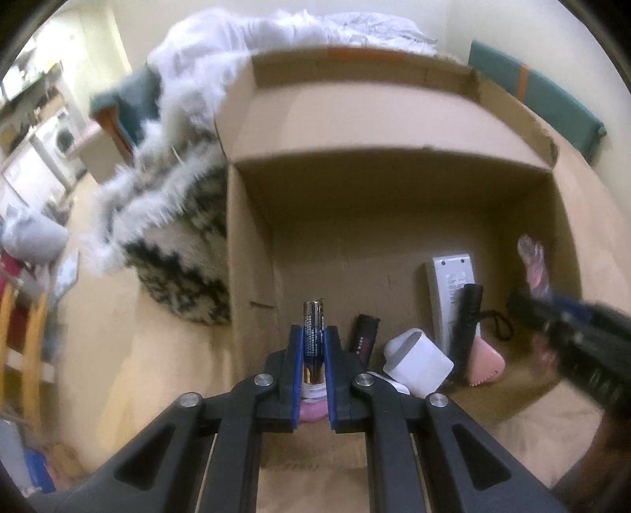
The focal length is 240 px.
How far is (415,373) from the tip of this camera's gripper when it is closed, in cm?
9.2

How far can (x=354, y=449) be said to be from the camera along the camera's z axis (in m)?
0.17

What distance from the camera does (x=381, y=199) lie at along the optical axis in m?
0.20

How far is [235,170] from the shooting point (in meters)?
0.13

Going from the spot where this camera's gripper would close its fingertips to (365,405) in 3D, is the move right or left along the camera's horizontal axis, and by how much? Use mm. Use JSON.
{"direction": "right", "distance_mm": 18}

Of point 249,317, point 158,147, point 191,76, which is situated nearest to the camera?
point 249,317

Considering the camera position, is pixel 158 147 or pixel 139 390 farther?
pixel 158 147

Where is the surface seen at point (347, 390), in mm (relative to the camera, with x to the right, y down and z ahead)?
(12, 42, 77)

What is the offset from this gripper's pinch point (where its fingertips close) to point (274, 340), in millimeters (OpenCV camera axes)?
(-31, 24, 59)

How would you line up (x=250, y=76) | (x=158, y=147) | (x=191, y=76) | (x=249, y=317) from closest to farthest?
(x=249, y=317) < (x=191, y=76) < (x=250, y=76) < (x=158, y=147)

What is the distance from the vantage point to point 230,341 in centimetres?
22.1

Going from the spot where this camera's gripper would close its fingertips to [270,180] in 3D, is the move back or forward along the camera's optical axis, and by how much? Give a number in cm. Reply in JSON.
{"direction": "forward", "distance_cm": 2.2}

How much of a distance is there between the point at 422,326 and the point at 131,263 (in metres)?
0.31

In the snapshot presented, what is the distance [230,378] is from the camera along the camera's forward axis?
0.20 m

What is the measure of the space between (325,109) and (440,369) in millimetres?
222

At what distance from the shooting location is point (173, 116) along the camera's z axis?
0.17 m

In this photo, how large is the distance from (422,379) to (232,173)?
192mm

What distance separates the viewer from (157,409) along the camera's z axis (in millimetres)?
186

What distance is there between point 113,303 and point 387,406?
373 mm

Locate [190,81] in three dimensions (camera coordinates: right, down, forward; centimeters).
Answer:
(-11.9, -18.0, 15.9)

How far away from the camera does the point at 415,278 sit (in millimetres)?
217

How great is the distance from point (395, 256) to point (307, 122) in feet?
0.47

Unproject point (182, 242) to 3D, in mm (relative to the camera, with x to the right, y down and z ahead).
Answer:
(-116, -23, 192)

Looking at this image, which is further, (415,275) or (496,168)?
(415,275)

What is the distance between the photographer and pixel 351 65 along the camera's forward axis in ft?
0.67

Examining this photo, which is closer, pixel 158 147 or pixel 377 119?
pixel 377 119

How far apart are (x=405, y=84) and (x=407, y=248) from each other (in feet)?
0.67
